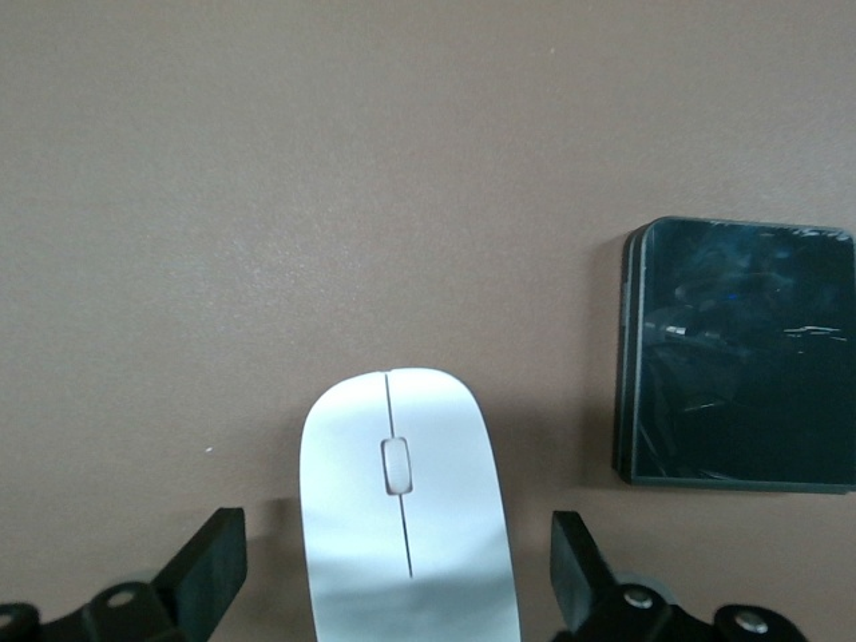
Quick one: fingertip distance to the small glossy white oval mouse @ (405,515) (millimetres)? 19 mm
